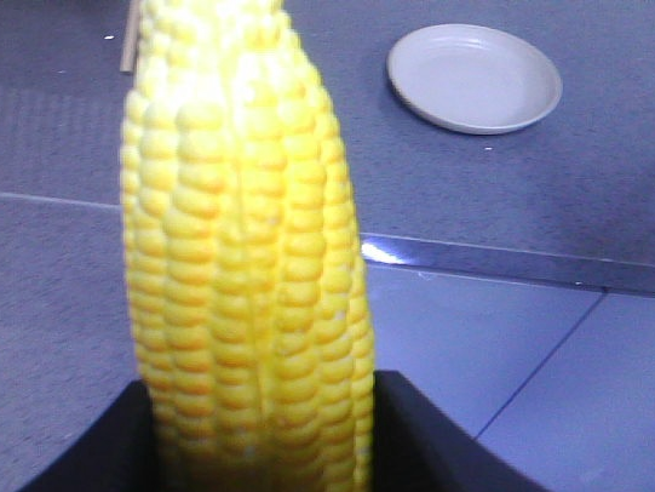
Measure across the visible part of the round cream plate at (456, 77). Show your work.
True span ~ 21.4 cm
Edge pixels: (386, 70), (562, 89)
Span in the image = sqrt((562 - 386)**2 + (89 - 70)**2) = 177 px
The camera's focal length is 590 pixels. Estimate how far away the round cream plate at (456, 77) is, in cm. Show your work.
Distance = focal length * true span / span in the image = 590 * 21.4 / 177 = 71.3 cm
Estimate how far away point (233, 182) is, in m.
0.090
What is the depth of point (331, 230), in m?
0.097
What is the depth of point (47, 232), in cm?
57.7
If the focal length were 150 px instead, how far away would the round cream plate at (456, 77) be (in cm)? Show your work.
Distance = focal length * true span / span in the image = 150 * 21.4 / 177 = 18.1 cm
